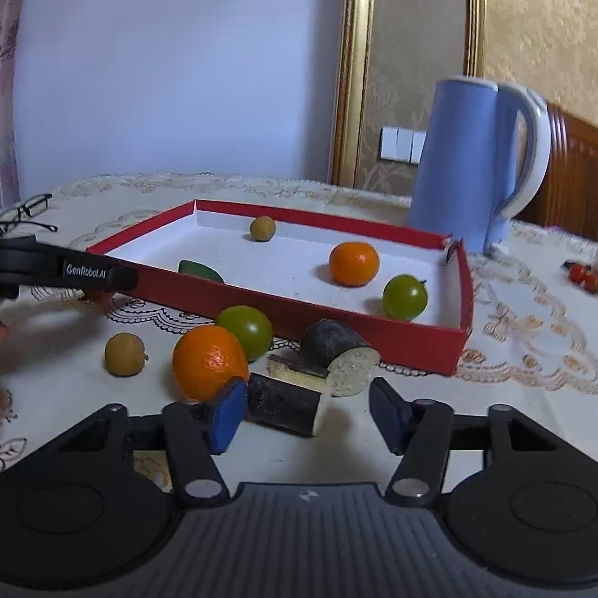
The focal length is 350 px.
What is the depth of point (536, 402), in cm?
18.8
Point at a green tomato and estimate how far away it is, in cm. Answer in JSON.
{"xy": [404, 295], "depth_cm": 25.2}
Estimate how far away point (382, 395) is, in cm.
11.1
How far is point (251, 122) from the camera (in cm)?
95.4
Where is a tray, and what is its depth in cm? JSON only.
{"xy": [281, 277], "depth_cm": 31.7}
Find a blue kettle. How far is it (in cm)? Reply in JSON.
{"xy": [467, 191], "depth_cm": 39.6}
